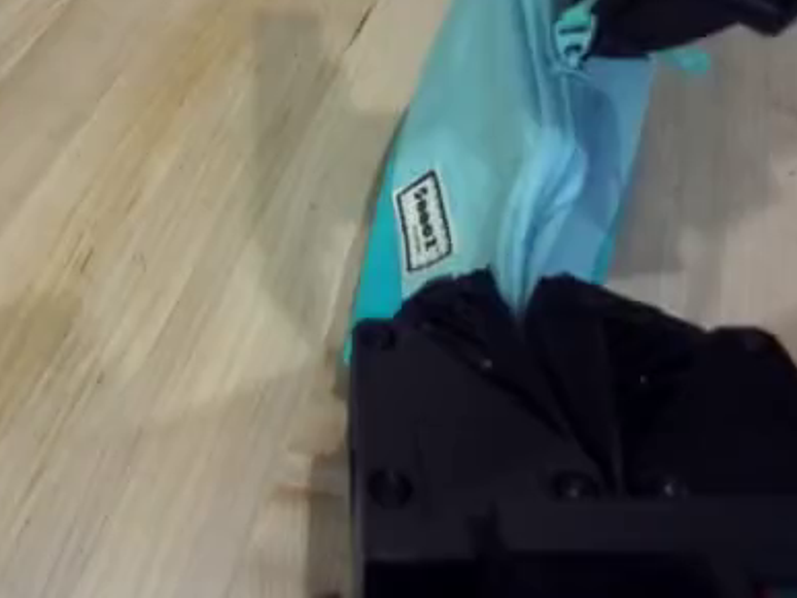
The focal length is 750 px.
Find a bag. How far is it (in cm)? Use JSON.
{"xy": [515, 145], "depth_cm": 20.9}
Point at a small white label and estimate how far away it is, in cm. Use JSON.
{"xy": [419, 198], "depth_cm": 23.3}
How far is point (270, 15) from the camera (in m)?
0.37
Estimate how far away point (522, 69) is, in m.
0.21
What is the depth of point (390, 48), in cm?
36.0
